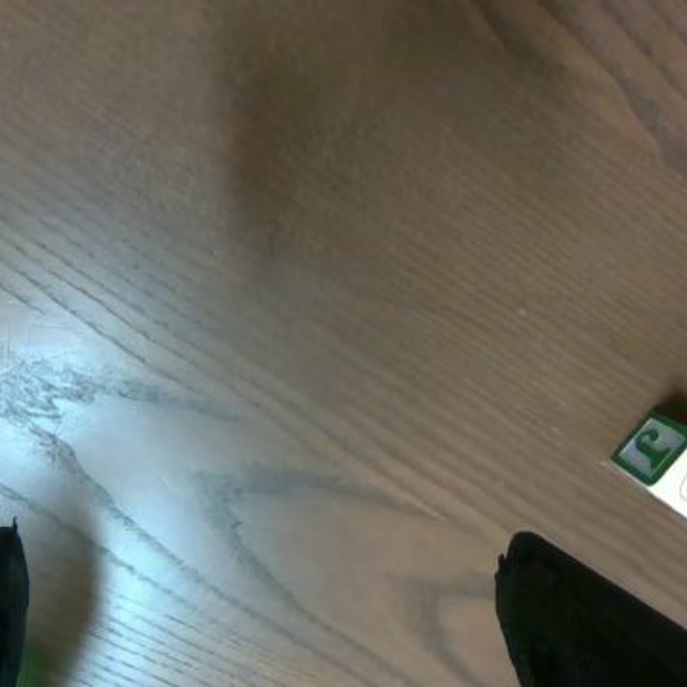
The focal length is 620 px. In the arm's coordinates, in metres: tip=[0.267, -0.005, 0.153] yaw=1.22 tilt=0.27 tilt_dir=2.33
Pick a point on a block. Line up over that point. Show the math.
Block: pixel (668, 458)
Going straight down, the gripper lands at: (212, 342)
Gap right in the picture ≈ 0.191 m
Gap up in the picture ≈ -0.047 m
Picture right, in the arm's axes = (cos(yaw), sin(yaw)) = (cos(1.22), sin(1.22)) = (0.344, 0.939)
Picture up, in the arm's axes = (-sin(yaw), cos(yaw)) = (-0.939, 0.344)
Move = gap right × picture right + gap up × picture up = 0.191 × (0.344, 0.939) + (-0.047) × (-0.939, 0.344) = (0.110, 0.163) m
New position = tip + move = (0.267, -0.005) + (0.110, 0.163) = (0.377, 0.158) m
Distance to move = √(0.110² + 0.163²) = 0.197 m
Lined up before moving (within 0.02 m)? 0.197 ≥ 0.02, so no
